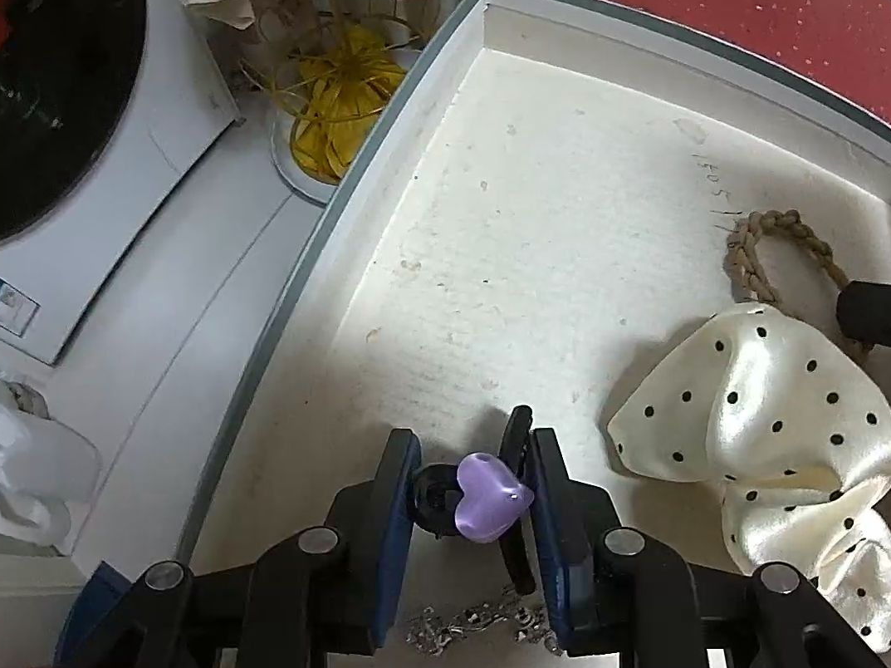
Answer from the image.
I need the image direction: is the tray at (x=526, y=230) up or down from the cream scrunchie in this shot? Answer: up
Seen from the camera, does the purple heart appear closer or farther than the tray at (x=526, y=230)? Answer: closer
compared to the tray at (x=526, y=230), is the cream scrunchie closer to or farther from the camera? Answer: closer
